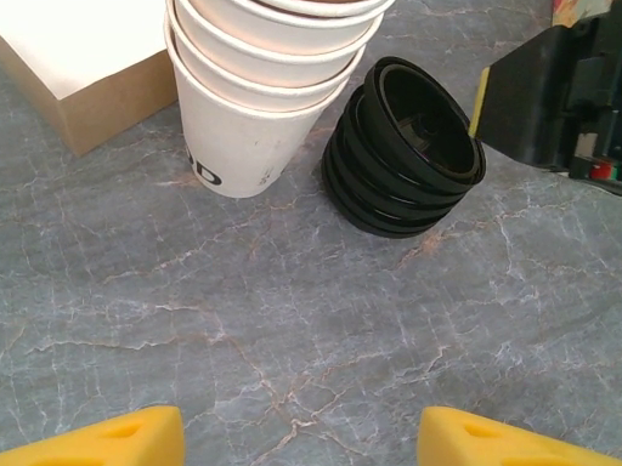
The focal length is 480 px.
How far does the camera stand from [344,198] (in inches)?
11.65

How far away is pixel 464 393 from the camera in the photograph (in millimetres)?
299

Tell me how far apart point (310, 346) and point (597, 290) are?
224 millimetres

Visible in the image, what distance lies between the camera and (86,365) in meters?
0.25

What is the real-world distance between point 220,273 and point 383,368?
115 mm

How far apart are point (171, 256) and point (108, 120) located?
0.09m

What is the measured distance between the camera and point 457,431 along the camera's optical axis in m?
0.08

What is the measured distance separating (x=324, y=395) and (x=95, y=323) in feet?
0.45

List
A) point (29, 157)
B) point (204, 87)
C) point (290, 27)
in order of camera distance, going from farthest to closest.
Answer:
point (29, 157) → point (204, 87) → point (290, 27)

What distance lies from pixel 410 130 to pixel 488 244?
0.341 ft

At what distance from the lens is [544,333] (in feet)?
1.08

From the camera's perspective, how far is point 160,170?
0.30 m

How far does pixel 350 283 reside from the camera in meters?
0.31

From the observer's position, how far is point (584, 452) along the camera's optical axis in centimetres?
7.1

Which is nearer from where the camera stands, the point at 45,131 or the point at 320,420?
the point at 320,420

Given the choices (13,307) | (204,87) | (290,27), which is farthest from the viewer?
(13,307)

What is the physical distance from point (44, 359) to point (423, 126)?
265 mm

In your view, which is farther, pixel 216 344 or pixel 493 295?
pixel 493 295

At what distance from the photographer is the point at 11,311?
0.821 feet

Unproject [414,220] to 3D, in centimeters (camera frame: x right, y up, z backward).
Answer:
(6.3, 0.8, -29.2)

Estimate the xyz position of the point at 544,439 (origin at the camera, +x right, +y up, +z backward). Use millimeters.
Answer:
(37, -33, -75)

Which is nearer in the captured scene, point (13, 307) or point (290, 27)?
point (290, 27)

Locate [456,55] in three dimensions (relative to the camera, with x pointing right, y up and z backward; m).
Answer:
(0.120, 0.148, -0.407)
